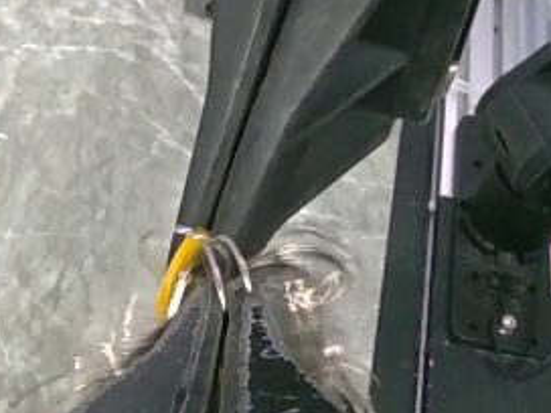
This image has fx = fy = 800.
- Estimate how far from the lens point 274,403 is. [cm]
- ~9.0 cm
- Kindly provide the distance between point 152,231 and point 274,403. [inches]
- ~17.4 in
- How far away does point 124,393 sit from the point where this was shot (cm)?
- ~9.3 cm
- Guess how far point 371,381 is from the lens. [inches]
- ~19.0 in
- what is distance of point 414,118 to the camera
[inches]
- ~8.4 in
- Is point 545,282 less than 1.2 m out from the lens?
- yes
